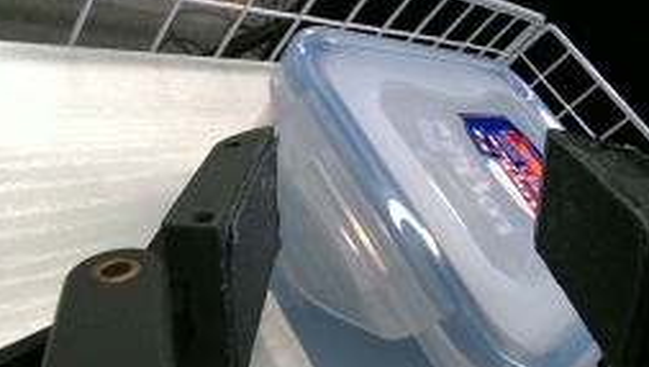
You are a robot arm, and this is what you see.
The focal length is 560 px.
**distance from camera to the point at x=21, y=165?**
12.9 centimetres

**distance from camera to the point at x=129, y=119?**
15.5 centimetres

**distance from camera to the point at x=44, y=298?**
11.5 centimetres

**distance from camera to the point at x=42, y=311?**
11.4 centimetres

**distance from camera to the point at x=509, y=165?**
15.6 centimetres

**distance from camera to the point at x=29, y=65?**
14.7 centimetres

